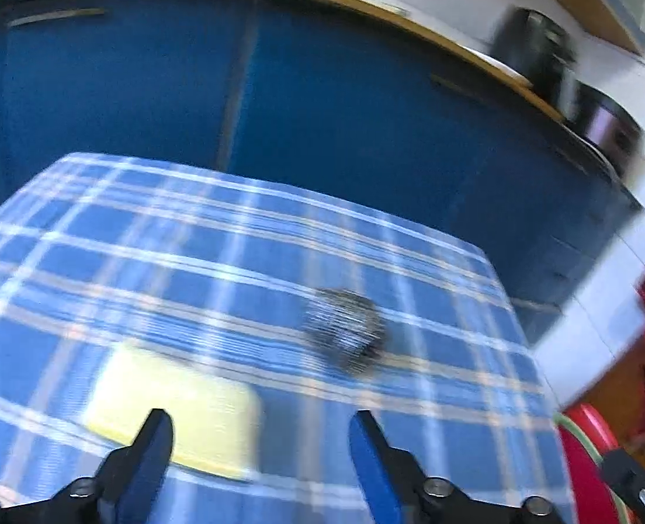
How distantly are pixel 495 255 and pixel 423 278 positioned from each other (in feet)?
2.015

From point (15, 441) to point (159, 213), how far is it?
234mm

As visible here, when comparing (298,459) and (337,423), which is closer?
(298,459)

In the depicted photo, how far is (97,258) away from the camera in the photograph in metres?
0.238

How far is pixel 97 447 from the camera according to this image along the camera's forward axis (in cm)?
13.6

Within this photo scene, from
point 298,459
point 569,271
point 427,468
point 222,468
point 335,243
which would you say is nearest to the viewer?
point 222,468

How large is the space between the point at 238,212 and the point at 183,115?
26.5cm

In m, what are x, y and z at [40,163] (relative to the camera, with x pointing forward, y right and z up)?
(0.448, -0.449, 0.189)

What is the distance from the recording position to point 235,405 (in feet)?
0.533

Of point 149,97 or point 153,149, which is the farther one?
point 153,149

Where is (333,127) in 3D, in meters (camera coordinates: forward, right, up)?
(0.568, 0.023, 0.222)

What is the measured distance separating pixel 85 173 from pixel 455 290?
421 mm

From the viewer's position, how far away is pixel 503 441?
22.8 cm

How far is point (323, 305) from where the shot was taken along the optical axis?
22.7 centimetres

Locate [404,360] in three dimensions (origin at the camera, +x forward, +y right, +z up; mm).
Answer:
(259, 63, -71)

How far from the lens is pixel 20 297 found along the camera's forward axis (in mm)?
184

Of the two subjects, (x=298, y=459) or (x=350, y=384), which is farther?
(x=350, y=384)

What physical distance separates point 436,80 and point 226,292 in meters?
0.519

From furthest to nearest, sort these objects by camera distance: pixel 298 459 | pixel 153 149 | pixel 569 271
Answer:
pixel 569 271 > pixel 153 149 > pixel 298 459

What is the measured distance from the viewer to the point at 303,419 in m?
0.193

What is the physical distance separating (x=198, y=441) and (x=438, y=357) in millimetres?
201

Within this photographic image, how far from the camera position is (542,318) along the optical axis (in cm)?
112.6

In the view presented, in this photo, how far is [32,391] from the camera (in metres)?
0.142
